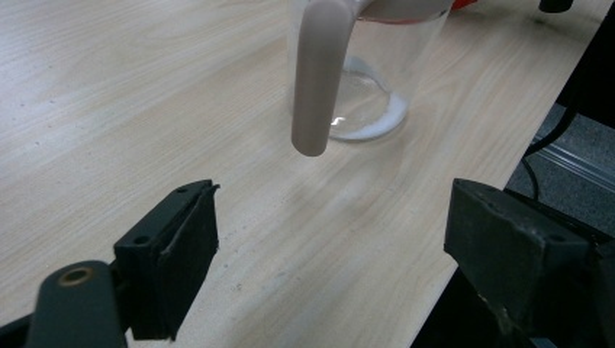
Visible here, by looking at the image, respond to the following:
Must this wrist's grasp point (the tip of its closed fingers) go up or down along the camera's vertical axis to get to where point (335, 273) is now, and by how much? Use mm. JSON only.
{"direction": "down", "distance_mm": 38}

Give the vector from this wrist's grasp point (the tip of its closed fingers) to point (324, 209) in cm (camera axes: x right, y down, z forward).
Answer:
(-0.1, 1.1, 5.0)

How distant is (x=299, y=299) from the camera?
136mm

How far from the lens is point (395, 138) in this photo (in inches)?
7.76

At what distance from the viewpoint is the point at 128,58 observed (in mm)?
223

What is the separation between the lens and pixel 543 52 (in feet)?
0.890

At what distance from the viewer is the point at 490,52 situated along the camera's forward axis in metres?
0.265

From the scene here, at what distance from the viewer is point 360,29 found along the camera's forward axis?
13.3 cm

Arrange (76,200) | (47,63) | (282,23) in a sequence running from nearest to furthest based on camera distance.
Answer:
(76,200) → (47,63) → (282,23)

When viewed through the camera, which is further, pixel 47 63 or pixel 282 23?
pixel 282 23

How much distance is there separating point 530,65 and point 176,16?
29.6cm

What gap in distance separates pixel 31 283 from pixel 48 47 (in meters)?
0.179

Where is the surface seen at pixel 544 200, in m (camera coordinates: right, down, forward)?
(0.617, 0.069, 0.813)

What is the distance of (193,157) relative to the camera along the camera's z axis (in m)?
0.176

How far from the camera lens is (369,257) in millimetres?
149

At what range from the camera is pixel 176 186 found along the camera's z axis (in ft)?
0.539

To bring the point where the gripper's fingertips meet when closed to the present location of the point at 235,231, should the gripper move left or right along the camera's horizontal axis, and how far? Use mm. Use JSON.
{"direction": "left", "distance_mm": 44}

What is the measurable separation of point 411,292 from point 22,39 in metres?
0.304

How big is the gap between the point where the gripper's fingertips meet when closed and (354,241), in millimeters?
49

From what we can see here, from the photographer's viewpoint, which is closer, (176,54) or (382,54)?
(382,54)

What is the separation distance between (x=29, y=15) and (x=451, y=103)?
1.070 feet

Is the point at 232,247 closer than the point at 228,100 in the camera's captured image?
Yes

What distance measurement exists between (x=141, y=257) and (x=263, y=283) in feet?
0.272

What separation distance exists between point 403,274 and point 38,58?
0.886 feet

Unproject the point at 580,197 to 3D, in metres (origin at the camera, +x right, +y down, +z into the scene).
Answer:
(0.724, 0.062, 0.827)

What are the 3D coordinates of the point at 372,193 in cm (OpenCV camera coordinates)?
(3.5, 1.0, 17.1)

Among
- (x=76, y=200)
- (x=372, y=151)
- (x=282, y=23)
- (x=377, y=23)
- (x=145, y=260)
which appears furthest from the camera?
(x=282, y=23)
